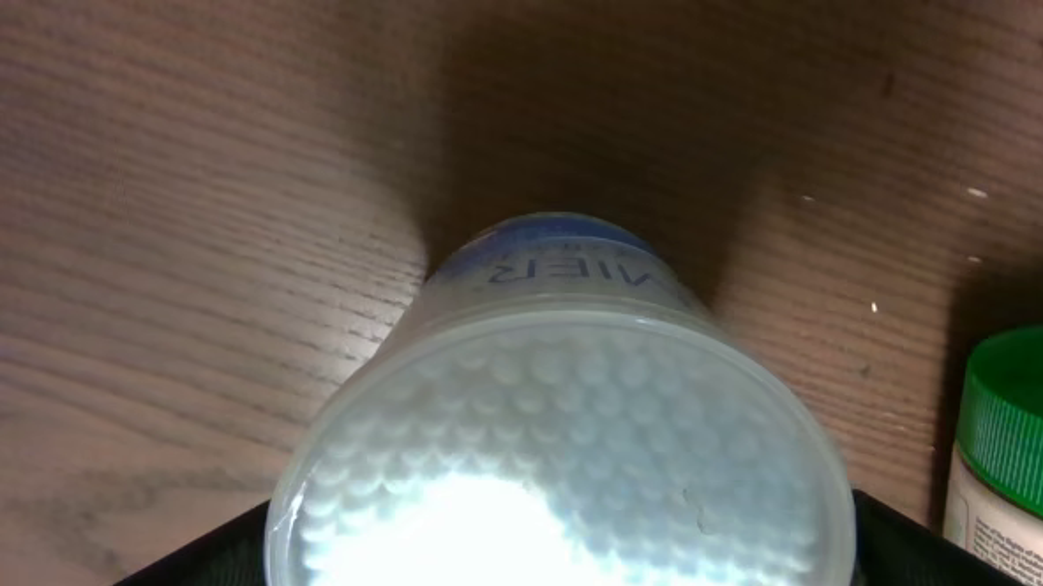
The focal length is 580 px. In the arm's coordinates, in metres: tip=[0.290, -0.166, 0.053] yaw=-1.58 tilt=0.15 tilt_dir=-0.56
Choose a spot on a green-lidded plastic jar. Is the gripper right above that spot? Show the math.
Green-lidded plastic jar: at (1036, 510)
Spot straight below the gripper: (563, 521)
Offset right in the image ≈ 0.104 m
Offset up in the image ≈ -0.016 m
Image right, in the arm's axes = (cos(yaw), sin(yaw)) = (cos(-1.58), sin(-1.58)) = (-0.009, -1.000)
Image up, in the arm's axes = (-sin(yaw), cos(yaw)) = (1.000, -0.009)
Move = offset right · image right + offset up · image up = 0.104 · (-0.009, -1.000) + (-0.016) · (1.000, -0.009) = (-0.017, -0.104) m
New position = tip + move = (0.290, -0.166) + (-0.017, -0.104) = (0.273, -0.270) m
Length of the move = √((-0.017)² + (-0.104)²) = 0.105 m
Lined up (within 0.02 m)? 0.105 ≥ 0.02, so no
